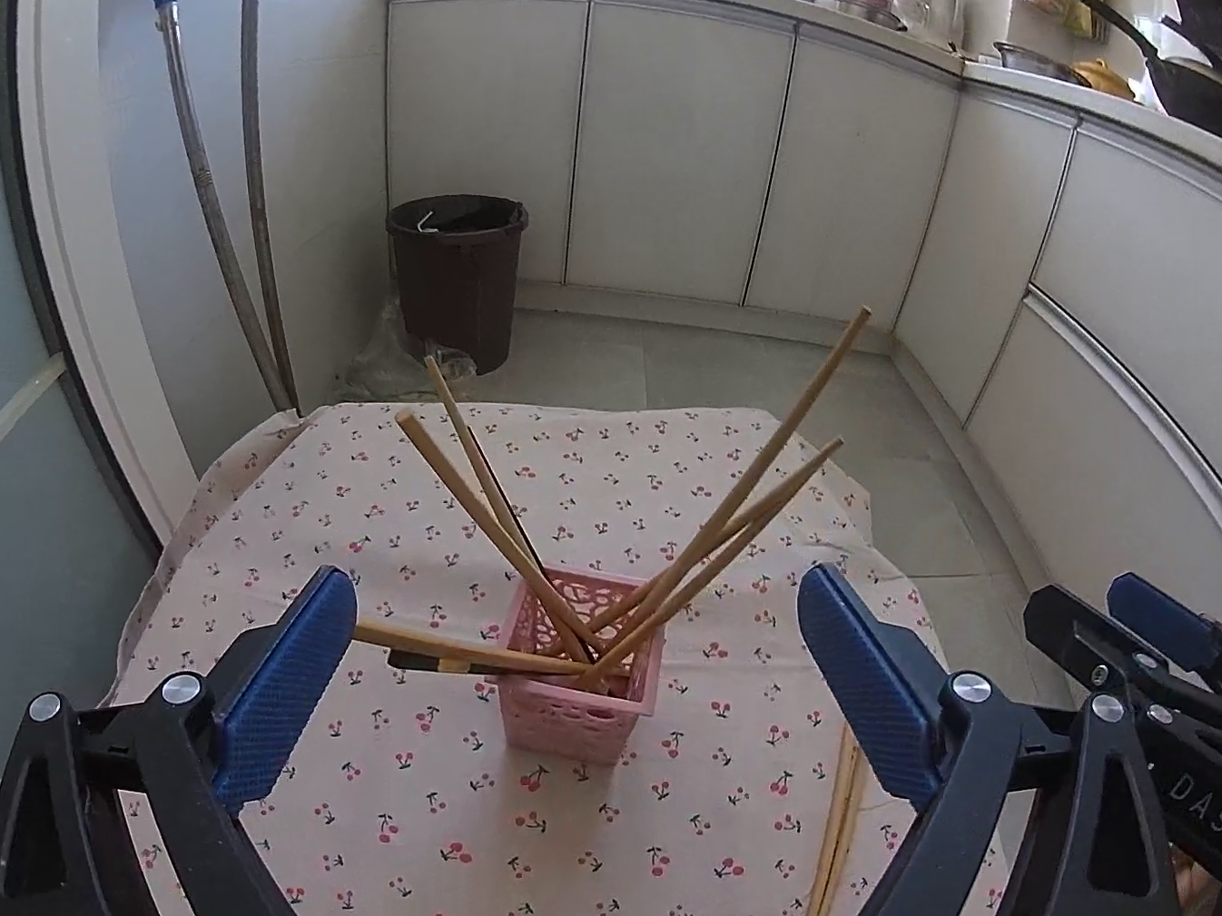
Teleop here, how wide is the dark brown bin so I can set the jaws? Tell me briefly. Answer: The span of the dark brown bin from edge to edge is 8.5 in.
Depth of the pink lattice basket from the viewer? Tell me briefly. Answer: The pink lattice basket sits 10.0 in from the camera.
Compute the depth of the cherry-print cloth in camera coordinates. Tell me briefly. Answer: From the viewpoint of this photo, the cherry-print cloth is 9.0 in away.
